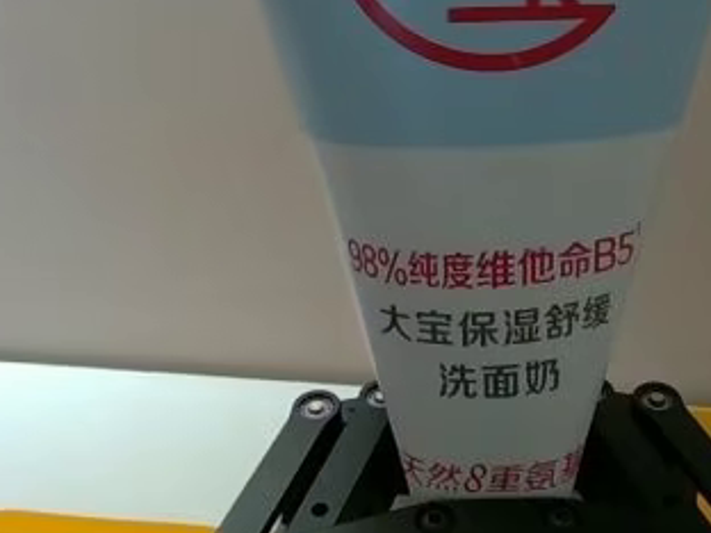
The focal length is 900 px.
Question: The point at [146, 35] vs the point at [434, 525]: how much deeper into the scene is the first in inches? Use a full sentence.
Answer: The point at [146, 35] sits deeper in the scene than the point at [434, 525], by 14.9 inches.

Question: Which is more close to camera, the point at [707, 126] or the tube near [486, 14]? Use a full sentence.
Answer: Of the point at [707, 126] and the tube near [486, 14], nearest the camera position is the tube near [486, 14].

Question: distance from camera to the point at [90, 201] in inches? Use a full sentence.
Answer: The distance from the camera to the point at [90, 201] is 22.3 inches.

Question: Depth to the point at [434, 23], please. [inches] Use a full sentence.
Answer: Seen from the camera, the point at [434, 23] lies at a depth of 3.6 inches.

